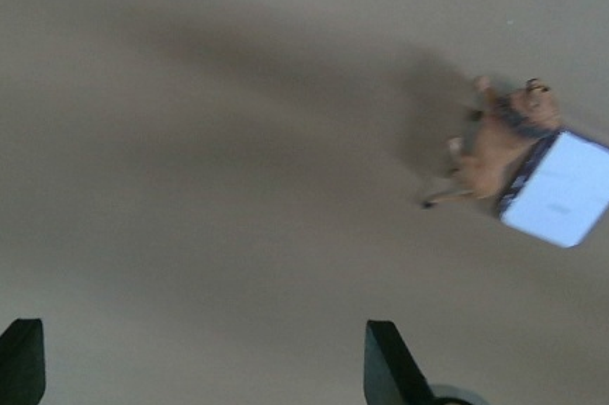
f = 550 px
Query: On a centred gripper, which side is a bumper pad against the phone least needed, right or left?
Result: left
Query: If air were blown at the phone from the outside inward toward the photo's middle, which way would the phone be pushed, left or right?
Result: left
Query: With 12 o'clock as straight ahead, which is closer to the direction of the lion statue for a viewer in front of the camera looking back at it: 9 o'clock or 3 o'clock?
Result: 9 o'clock
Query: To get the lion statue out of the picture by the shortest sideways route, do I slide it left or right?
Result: right
